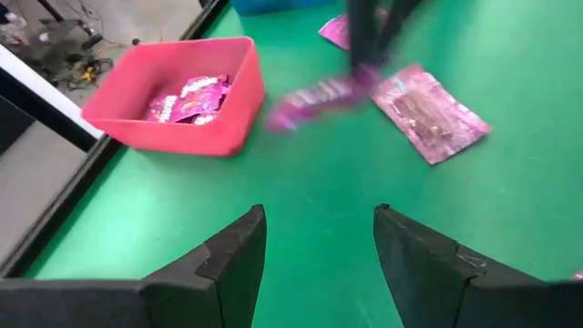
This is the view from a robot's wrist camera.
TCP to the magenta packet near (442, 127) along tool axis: 0.174 m
